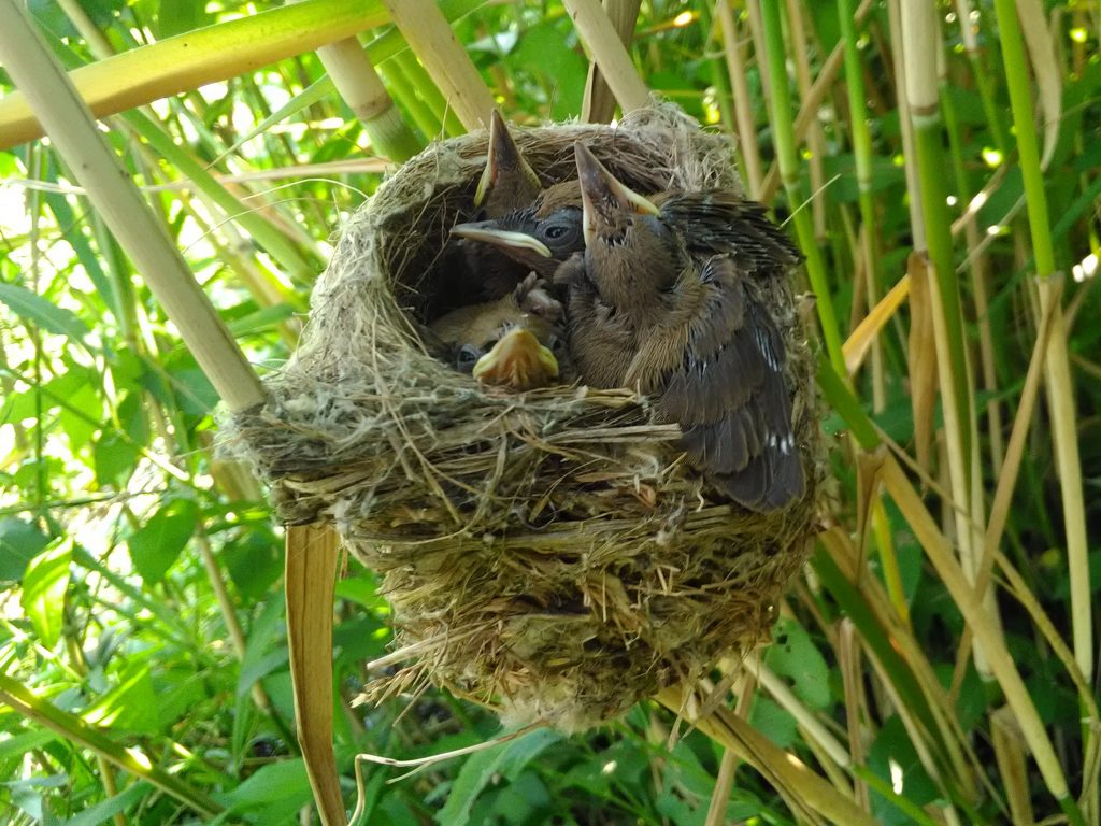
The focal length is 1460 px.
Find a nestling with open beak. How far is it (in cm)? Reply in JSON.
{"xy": [688, 325], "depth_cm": 28.3}
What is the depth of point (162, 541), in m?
0.294
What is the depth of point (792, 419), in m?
0.258
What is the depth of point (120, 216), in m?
0.202
